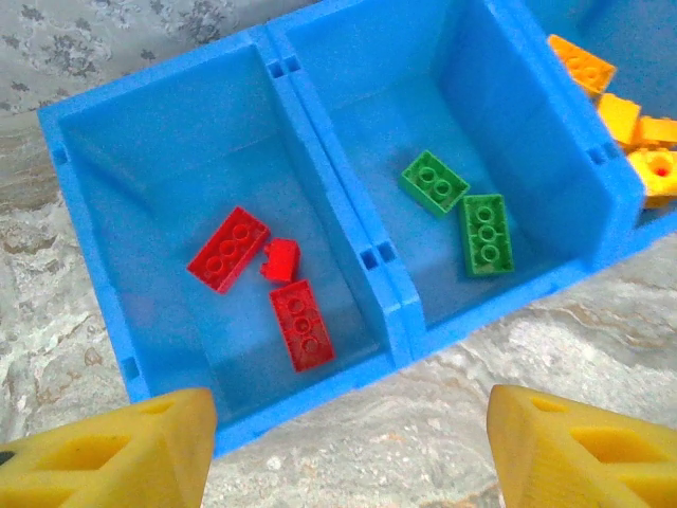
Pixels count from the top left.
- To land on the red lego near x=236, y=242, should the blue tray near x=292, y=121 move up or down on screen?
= down
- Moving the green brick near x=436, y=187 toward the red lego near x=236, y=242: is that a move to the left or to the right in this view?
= left
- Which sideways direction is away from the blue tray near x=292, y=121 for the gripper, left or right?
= right
